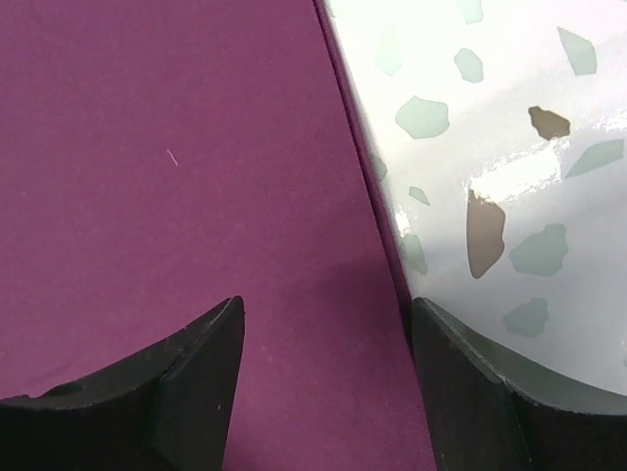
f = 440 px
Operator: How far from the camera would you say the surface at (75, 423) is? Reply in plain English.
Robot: It's 5 centimetres away.
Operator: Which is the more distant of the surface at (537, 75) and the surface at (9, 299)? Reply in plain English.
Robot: The surface at (9, 299) is further away.
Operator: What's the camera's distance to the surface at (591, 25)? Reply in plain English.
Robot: Maybe 12 centimetres.
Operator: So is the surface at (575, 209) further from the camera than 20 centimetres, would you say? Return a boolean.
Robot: False
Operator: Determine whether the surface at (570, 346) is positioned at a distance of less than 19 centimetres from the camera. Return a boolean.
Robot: True
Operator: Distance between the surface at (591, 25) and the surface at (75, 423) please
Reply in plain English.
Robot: They're about 14 centimetres apart.
